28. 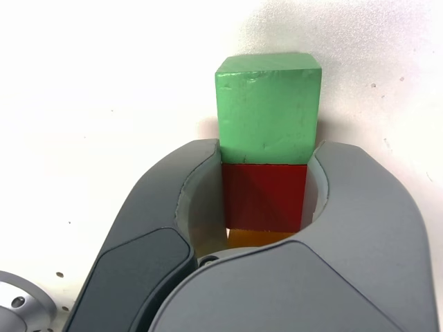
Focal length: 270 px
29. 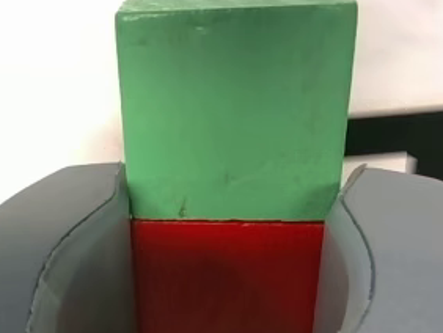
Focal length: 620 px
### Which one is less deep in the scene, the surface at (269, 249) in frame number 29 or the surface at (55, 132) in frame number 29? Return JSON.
{"answer": "surface at (269, 249) in frame number 29"}

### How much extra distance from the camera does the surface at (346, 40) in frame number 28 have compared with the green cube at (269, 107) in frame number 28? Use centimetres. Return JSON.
{"answer_cm": 3.8}

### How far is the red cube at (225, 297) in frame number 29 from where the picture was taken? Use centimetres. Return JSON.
{"answer_cm": 11.8}

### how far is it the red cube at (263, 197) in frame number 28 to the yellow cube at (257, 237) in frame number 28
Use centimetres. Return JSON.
{"answer_cm": 2.3}

